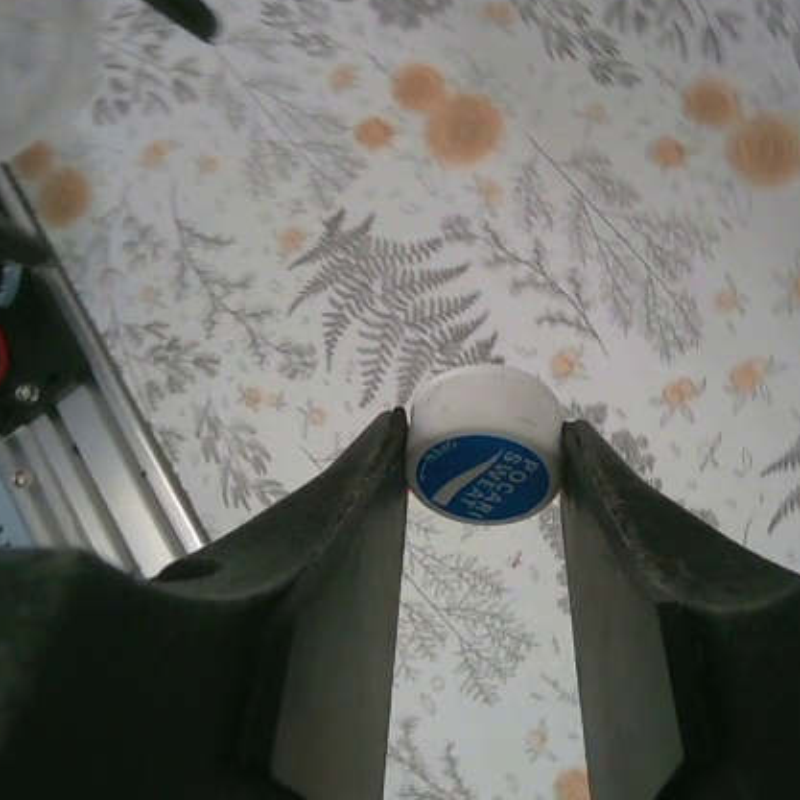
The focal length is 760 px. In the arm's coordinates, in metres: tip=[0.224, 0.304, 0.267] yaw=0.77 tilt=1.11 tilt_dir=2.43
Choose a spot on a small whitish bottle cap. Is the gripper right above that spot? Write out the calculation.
Small whitish bottle cap: at (484, 421)
Where the gripper would land: (486, 433)
Error right in the image ≈ 0.003 m
Error up in the image ≈ 0.000 m
Image right, in the arm's axes = (cos(yaw), sin(yaw)) = (cos(0.77), sin(0.77)) = (0.718, 0.696)
Image up, in the arm's axes = (-sin(yaw), cos(yaw)) = (-0.696, 0.718)
Move = error right * image right + error up * image up = 0.003 * (0.718, 0.696) + 0.000 * (-0.696, 0.718) = (0.002, 0.002) m
New position = tip + move = (0.224, 0.304) + (0.002, 0.002) = (0.226, 0.306) m
Distance to move = sqrt(0.002^2 + 0.002^2) = 0.003 m
Lined up (within 0.02 m)? 0.003 < 0.02, so yes
